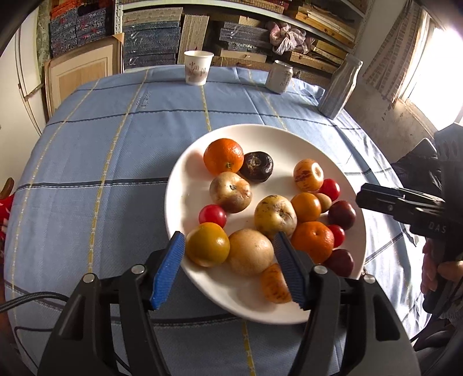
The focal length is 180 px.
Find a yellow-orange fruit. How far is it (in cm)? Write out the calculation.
Pixel: (207, 244)
Endpoints: (207, 222), (207, 264)
Apparent size = 264 - 222 = 42 px
Actual size ~ 3.4 cm
Depth = focal length * actual size / apparent size = 180 * 3.4 / 42 = 14.6 cm
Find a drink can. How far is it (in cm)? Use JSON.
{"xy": [279, 76], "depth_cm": 39.8}
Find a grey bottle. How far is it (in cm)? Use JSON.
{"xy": [340, 86], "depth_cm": 35.7}
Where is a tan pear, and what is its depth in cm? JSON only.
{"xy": [250, 251], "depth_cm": 14.4}
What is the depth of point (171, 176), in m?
0.173
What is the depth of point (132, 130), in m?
0.256
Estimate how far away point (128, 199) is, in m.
0.191
